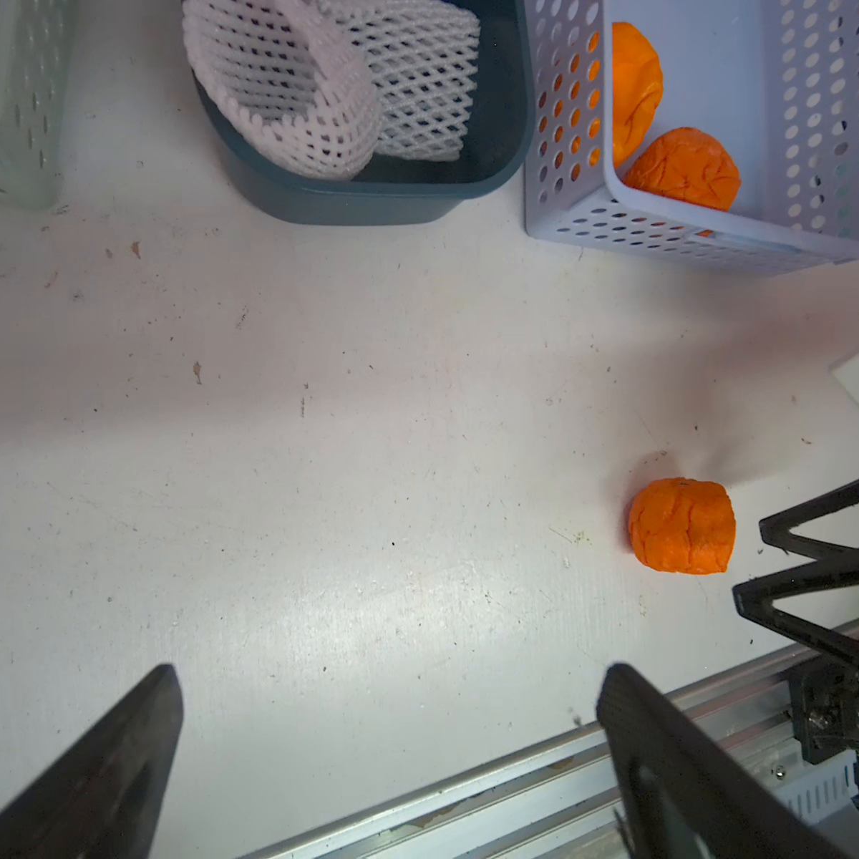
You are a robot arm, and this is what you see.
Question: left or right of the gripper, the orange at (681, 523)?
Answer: Pretty sure it's right.

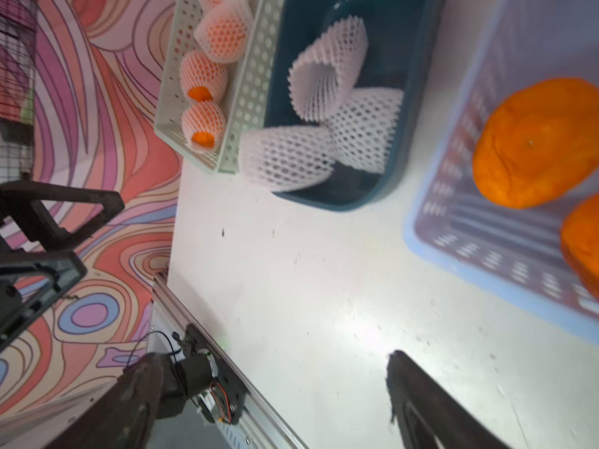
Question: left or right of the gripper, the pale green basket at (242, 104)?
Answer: Pretty sure it's left.

